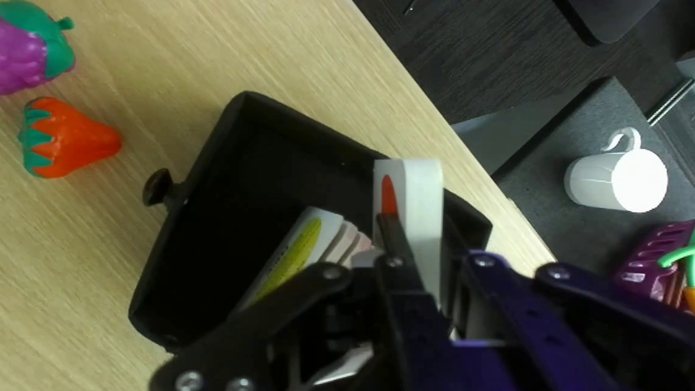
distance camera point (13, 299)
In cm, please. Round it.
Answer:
27 centimeters.
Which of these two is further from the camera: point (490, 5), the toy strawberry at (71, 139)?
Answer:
Point (490, 5).
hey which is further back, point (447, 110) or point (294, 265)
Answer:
Point (447, 110).
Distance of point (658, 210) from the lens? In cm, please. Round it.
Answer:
65 centimeters.
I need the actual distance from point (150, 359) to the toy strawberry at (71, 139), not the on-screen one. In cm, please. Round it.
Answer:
15 centimeters.
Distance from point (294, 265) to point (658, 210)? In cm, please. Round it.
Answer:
62 centimeters.
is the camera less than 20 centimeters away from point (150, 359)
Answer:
No.
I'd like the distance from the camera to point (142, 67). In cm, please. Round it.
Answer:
28 centimeters.
